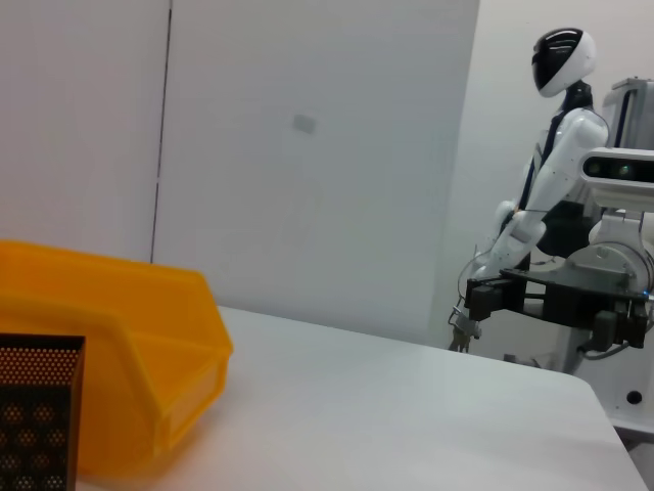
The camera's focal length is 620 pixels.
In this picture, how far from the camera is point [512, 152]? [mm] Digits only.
2343
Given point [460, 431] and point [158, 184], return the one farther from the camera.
point [158, 184]
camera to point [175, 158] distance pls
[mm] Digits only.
854
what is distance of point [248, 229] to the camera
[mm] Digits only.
851
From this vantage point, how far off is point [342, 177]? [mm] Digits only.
822
